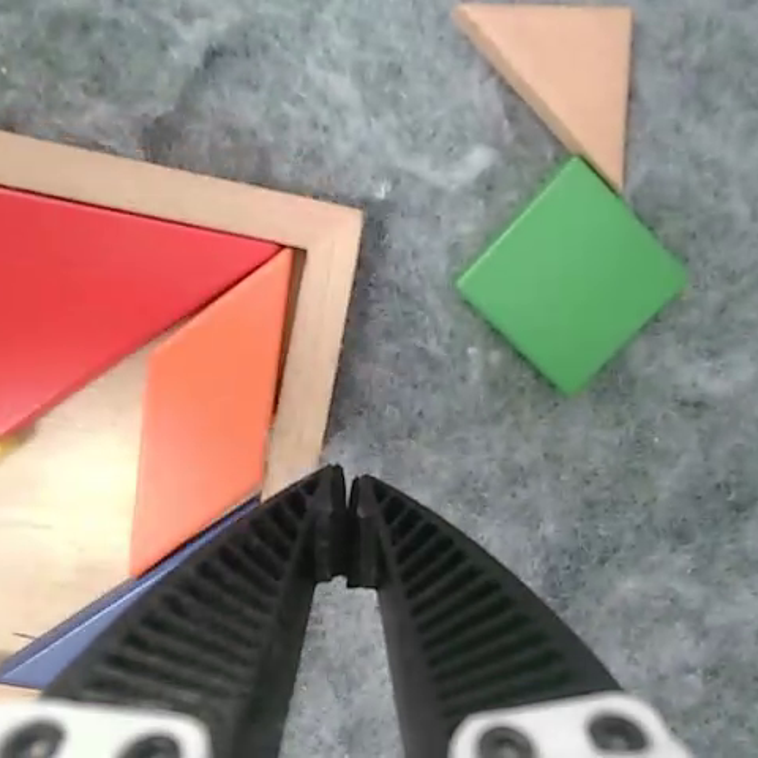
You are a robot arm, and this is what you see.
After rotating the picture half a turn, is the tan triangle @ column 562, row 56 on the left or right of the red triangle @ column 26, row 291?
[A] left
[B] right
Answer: A
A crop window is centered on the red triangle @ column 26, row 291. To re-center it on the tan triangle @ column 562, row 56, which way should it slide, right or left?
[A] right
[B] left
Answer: A
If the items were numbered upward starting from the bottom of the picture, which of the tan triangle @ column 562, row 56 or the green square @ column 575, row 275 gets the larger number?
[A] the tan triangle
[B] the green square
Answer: A
